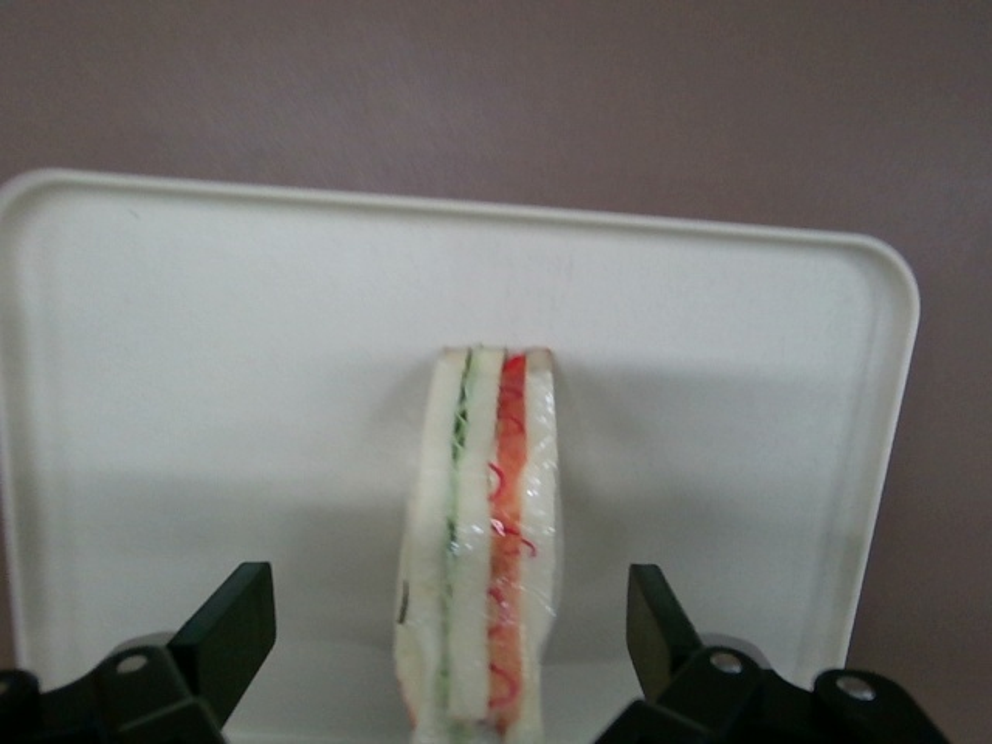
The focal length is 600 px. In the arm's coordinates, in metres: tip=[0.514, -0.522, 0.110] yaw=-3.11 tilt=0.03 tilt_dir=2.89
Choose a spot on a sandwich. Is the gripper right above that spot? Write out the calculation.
Sandwich: at (482, 543)
Going straight down, the gripper lands at: (459, 532)
Offset right in the picture ≈ 0.008 m
Offset up in the picture ≈ -0.004 m
Picture right, in the arm's axes = (cos(yaw), sin(yaw)) = (cos(-3.11), sin(-3.11)) = (-1.000, -0.032)
Picture up, in the arm's axes = (-sin(yaw), cos(yaw)) = (0.032, -1.000)
Move = offset right × picture right + offset up × picture up = 0.008 × (-1.000, -0.032) + (-0.004) × (0.032, -1.000) = (-0.008, 0.004) m
Goal = tip + move = (0.514, -0.522) + (-0.008, 0.004) = (0.506, -0.518) m
Length of the move = √((-0.008)² + 0.004²) = 0.009 m
Lined up (within 0.02 m)? 0.009 < 0.02, so yes
